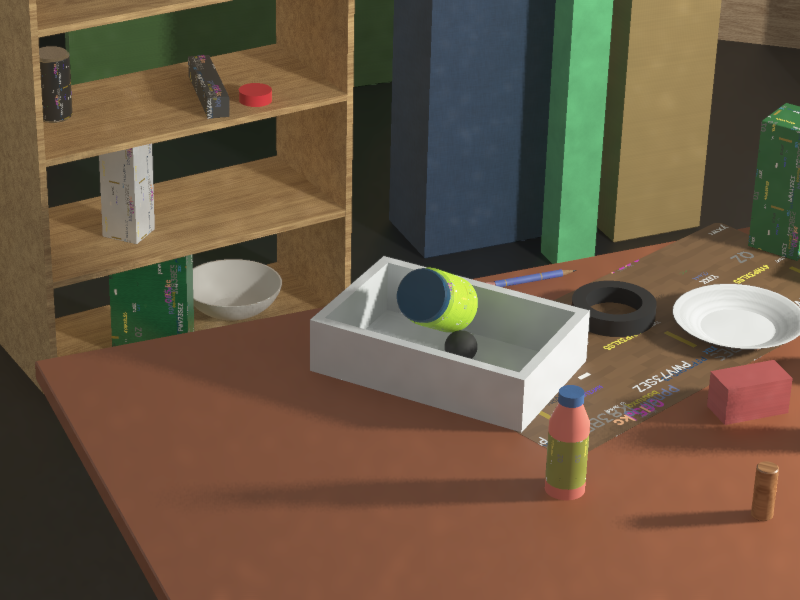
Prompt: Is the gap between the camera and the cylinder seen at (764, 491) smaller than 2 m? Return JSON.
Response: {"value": false}

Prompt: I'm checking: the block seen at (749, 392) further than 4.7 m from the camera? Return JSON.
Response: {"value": false}

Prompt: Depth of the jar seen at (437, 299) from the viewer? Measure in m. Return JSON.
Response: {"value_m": 2.79}

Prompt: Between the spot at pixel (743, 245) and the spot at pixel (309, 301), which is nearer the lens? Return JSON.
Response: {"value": "spot at pixel (743, 245)"}

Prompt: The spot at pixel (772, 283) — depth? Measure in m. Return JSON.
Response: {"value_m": 3.10}

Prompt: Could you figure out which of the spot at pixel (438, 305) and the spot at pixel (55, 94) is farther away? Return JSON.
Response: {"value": "spot at pixel (55, 94)"}

